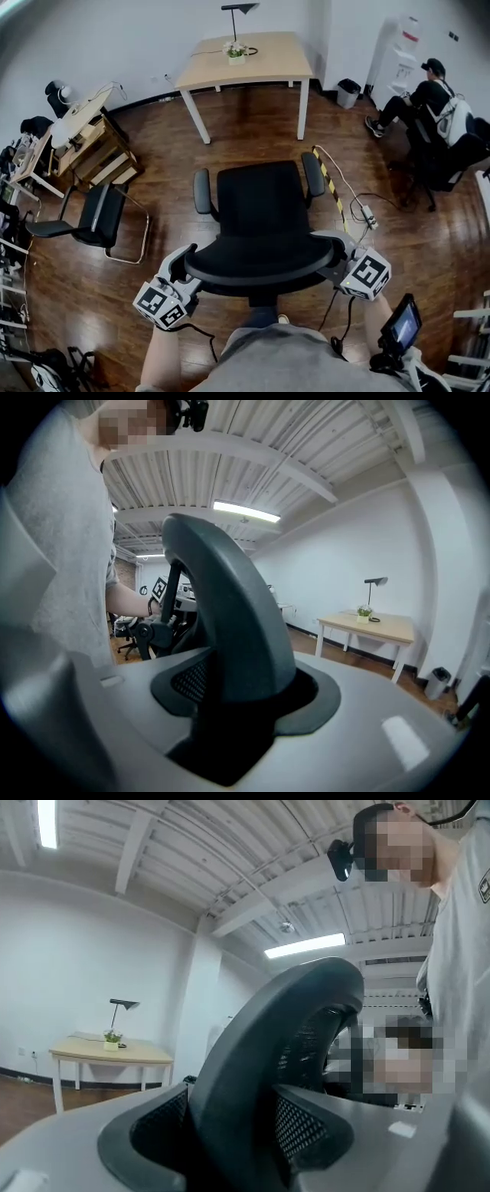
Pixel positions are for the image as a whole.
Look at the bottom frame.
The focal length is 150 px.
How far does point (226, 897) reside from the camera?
2.075 meters

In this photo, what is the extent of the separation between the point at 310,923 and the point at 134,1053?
303.4cm

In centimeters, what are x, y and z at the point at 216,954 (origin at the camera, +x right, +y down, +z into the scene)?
(-48.3, -71.7, 252.4)

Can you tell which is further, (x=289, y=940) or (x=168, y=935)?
(x=289, y=940)

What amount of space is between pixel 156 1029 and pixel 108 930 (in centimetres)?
154.4

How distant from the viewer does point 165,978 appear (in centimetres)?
206.5

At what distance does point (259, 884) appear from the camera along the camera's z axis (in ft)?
5.991

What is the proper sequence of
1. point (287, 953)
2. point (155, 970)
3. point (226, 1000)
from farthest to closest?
point (226, 1000)
point (287, 953)
point (155, 970)

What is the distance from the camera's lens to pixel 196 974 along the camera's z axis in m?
2.211

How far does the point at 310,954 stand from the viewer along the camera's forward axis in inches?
129.98

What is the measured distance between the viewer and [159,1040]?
1898mm

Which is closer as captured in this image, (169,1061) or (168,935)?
(169,1061)

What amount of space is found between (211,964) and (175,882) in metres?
1.348

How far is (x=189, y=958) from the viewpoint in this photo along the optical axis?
91.26 inches

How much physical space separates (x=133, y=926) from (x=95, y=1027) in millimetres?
1492

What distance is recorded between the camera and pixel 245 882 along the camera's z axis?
182.2cm

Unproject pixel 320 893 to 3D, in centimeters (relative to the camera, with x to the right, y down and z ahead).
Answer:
(103.9, -140.2, 178.4)
